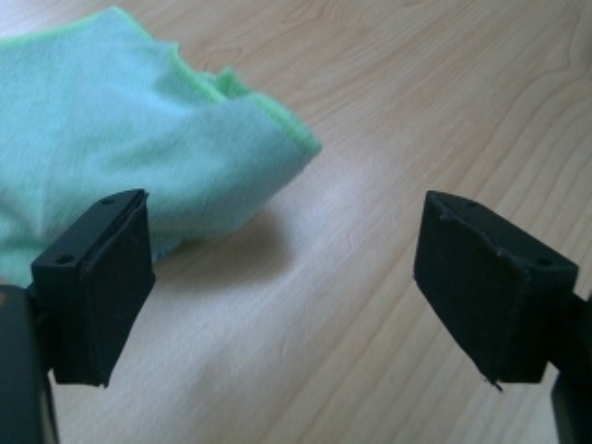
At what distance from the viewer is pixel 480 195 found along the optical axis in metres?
0.216

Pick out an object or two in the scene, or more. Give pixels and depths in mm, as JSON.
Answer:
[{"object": "crumpled mint-green microfibre cloth", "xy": [108, 139], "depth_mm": 171}, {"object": "light wooden counter", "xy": [422, 111], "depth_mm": 240}]

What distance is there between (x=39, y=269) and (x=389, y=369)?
14.0 cm

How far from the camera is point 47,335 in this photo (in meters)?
0.069

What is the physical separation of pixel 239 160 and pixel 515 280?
0.341 ft

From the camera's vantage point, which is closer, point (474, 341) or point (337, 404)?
point (474, 341)

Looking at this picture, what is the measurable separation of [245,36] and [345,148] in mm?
106

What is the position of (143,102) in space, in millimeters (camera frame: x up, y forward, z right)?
(57, 184, -72)

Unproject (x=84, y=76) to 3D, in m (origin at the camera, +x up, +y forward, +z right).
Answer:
(0.075, 0.197, -0.109)

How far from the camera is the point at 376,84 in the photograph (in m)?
0.247

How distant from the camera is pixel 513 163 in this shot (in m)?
0.229

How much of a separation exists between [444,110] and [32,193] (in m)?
0.223

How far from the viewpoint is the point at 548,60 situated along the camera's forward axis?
0.908ft

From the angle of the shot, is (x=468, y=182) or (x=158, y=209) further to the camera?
(x=468, y=182)

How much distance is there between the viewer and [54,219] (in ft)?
0.522

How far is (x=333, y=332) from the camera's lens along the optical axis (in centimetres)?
17.2

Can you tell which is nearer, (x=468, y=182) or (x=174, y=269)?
(x=174, y=269)

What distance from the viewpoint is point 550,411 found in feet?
0.551
